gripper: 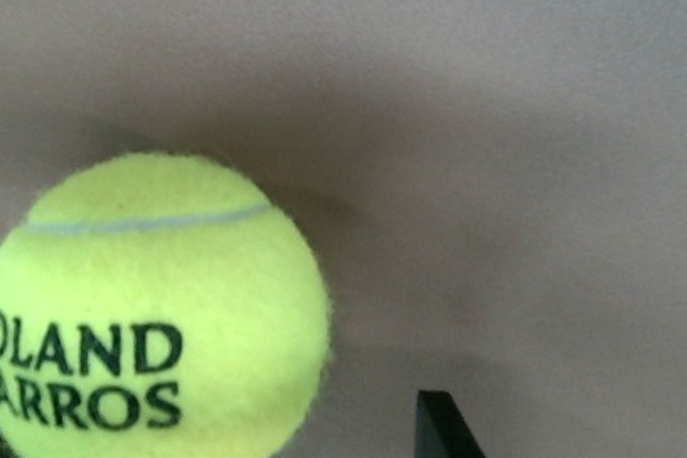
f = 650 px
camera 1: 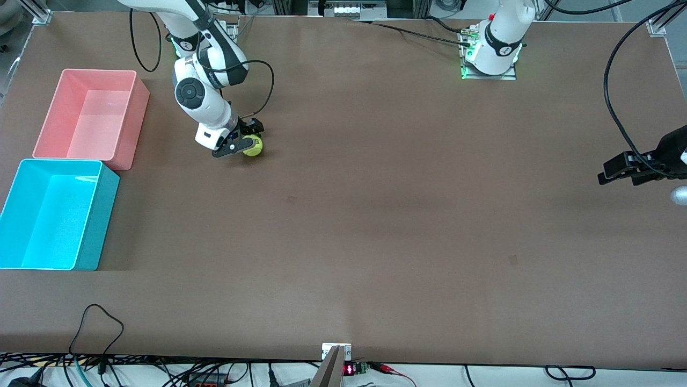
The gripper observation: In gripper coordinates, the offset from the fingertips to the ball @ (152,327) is 8 millimetres left, 43 millimetres up and 60 millimetres back.
